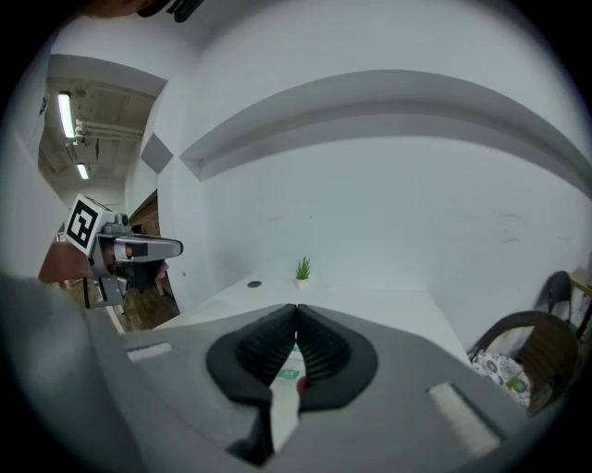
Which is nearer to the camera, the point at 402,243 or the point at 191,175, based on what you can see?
the point at 402,243

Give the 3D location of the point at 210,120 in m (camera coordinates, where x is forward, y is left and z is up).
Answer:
(0.492, 0.412, 0.554)

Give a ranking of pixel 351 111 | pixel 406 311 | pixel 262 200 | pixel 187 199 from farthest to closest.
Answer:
pixel 187 199 > pixel 262 200 > pixel 351 111 > pixel 406 311

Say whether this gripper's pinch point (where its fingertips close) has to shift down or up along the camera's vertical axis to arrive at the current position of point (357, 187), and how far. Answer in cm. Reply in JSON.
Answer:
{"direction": "up", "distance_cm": 22.8}

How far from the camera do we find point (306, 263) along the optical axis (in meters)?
0.55

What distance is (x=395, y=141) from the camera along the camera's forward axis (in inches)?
14.84

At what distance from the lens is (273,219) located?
0.62 metres

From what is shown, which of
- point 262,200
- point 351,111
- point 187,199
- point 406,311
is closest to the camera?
point 406,311

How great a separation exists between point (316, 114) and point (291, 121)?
113 mm

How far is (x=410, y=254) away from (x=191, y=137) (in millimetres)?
1182

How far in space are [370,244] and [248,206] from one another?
572 mm

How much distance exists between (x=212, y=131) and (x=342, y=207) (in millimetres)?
686

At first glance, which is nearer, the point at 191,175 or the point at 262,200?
the point at 262,200

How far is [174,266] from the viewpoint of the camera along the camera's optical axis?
76.8cm

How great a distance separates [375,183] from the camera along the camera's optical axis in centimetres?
43.4

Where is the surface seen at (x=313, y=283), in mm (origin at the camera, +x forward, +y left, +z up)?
(581, -71, -204)

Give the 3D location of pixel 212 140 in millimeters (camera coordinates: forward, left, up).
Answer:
(588, 445, 503)

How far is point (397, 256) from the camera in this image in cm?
43.9

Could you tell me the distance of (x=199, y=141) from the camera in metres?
0.56

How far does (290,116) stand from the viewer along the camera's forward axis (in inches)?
19.45

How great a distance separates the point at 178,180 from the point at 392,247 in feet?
3.81

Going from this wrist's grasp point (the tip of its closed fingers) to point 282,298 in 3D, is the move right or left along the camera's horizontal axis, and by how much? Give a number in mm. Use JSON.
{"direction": "left", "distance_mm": 44}

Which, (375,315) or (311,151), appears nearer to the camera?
(375,315)

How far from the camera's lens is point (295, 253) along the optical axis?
60.0cm

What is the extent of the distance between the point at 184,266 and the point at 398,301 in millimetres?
1110

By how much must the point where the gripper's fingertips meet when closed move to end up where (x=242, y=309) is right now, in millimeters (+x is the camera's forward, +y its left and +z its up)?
(317, 174, -198)

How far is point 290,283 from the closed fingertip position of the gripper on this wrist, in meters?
0.52
